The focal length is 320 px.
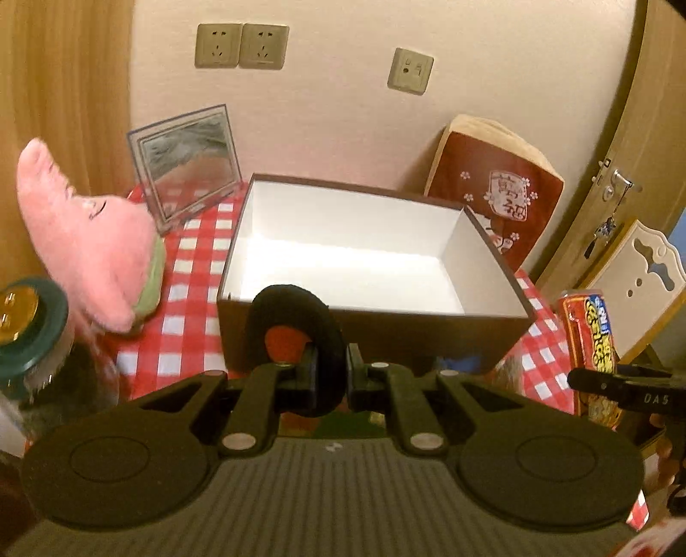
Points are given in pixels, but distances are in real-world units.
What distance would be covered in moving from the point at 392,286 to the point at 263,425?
0.431m

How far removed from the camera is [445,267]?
53.4cm

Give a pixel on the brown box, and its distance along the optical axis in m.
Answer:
(385, 334), 0.298 m

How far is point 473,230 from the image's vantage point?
1.509 feet

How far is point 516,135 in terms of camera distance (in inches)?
20.98

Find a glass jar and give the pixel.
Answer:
(30, 338)

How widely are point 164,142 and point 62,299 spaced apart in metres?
0.340

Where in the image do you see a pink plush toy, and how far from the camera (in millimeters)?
(90, 256), 244 millimeters

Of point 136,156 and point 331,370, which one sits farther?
point 136,156

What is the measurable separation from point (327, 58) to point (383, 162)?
26.5 cm

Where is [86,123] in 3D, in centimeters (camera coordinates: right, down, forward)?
(-36.6, -22.0, 32.9)

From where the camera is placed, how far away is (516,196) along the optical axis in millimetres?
474

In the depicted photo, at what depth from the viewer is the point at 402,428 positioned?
6.4cm

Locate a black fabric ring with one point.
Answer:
[296, 338]

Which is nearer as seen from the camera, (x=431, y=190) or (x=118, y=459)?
(x=118, y=459)

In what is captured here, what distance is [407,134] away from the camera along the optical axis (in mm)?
643

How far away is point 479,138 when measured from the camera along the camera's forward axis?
454 millimetres

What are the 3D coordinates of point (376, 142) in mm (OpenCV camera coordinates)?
(94, -279, 647)

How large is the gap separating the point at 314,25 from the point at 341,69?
10.7cm

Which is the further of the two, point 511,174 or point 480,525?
point 511,174

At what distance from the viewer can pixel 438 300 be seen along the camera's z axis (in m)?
0.478
